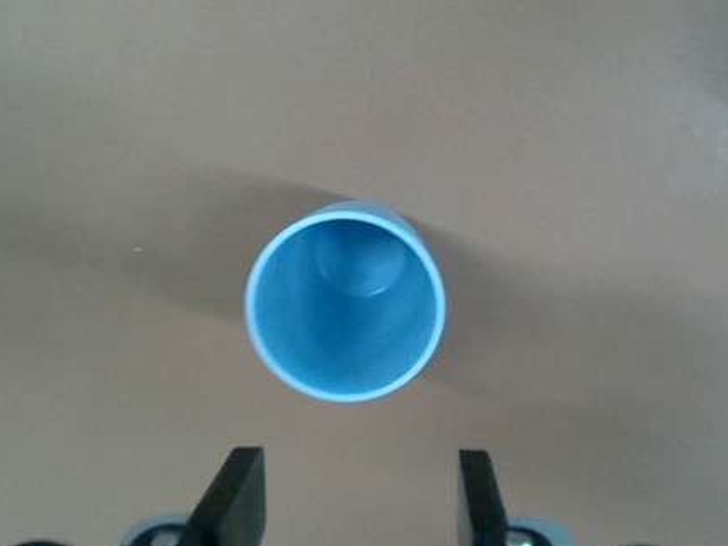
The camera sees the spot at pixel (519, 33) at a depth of 33.2 centimetres.
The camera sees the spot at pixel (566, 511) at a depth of 39.7 centimetres.
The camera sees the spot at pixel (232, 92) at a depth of 34.8 centimetres.
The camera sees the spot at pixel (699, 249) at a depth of 35.4 centimetres.
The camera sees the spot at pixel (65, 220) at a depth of 36.9 centimetres.
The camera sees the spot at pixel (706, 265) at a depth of 35.6 centimetres.
